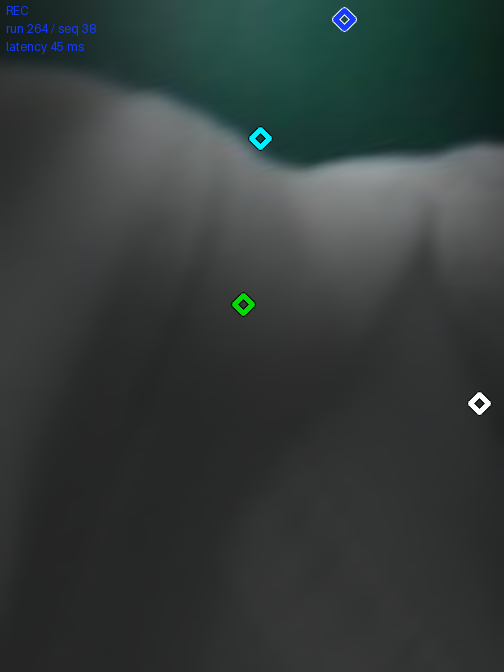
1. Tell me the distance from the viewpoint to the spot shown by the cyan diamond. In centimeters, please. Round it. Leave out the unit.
12
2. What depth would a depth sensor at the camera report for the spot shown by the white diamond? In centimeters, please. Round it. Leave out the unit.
11
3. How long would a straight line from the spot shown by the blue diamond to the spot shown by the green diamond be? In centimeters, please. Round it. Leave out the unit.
3
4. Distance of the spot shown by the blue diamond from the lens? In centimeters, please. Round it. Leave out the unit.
12
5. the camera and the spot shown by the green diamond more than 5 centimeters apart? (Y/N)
Y
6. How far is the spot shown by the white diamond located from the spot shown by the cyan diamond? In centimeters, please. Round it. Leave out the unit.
3
